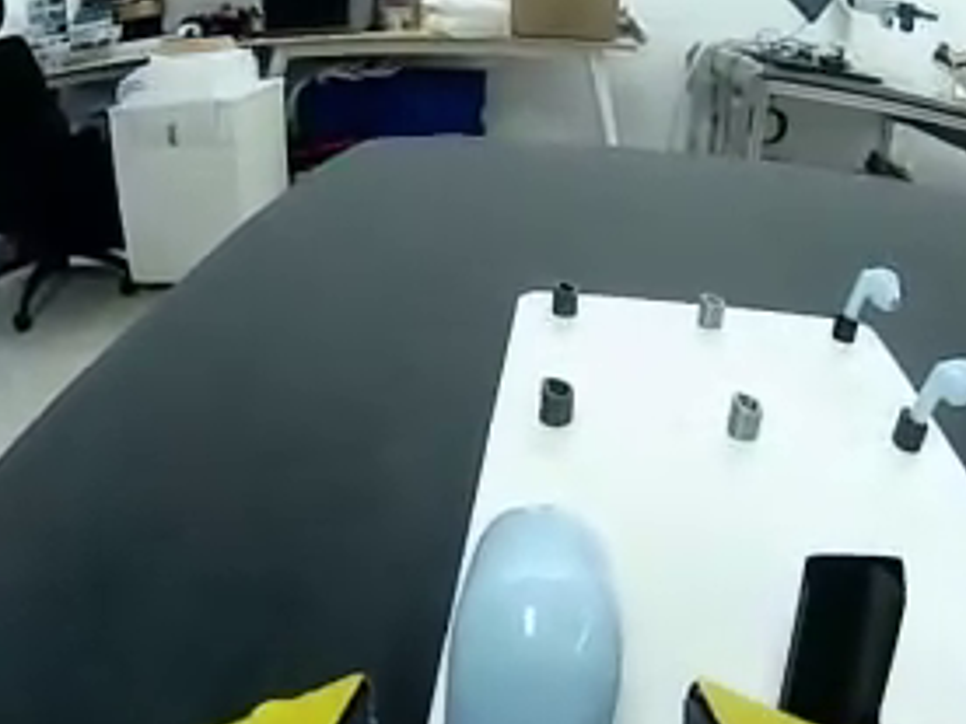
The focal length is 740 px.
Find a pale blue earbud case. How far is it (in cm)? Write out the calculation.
Pixel: (526, 648)
Edge pixels: (446, 687), (621, 687)
Apparent size = 621 - 446 = 175 px
Actual size ≈ 2.2 cm
Distance = focal length · actual size / apparent size = 740 · 2.2 / 175 = 9.3 cm
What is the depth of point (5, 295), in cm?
217.5
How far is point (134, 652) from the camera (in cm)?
15.5
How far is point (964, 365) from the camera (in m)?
0.21
